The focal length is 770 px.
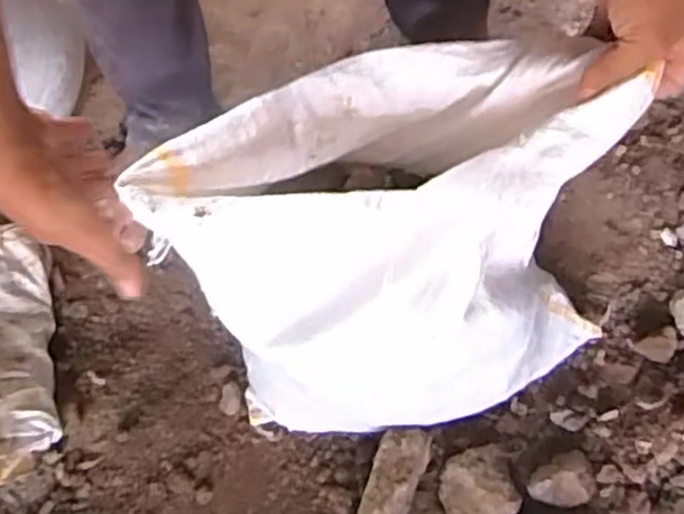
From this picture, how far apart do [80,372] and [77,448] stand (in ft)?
0.29

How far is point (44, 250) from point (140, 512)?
0.32 m

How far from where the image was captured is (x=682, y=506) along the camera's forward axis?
2.627 ft

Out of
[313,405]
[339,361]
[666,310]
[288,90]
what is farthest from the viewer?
[666,310]

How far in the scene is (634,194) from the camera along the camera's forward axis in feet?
3.08

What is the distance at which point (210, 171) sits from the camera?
556 millimetres

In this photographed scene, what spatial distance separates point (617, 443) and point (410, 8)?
0.54m

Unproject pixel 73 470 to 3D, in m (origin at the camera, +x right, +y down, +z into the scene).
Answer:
(-0.294, 0.233, 0.839)

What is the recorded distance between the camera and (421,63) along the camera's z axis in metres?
0.59

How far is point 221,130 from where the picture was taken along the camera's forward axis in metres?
0.57

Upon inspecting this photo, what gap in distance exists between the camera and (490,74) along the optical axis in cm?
57.0

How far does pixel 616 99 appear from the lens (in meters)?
0.49

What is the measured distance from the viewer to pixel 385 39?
102.2 centimetres

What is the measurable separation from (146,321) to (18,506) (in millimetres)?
242

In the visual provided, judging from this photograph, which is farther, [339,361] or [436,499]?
[436,499]

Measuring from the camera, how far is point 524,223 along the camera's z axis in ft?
2.06

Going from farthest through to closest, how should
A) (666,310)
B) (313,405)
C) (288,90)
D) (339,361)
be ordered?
(666,310), (313,405), (339,361), (288,90)

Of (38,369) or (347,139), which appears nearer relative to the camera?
(347,139)

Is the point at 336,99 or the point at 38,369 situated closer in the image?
the point at 336,99

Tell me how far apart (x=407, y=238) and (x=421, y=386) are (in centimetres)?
20.2

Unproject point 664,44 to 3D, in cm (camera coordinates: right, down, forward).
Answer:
(19.0, -12.6, 46.5)

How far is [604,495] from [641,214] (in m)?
0.33

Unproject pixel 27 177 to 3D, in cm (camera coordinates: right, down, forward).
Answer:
(-18.7, -4.7, 45.2)
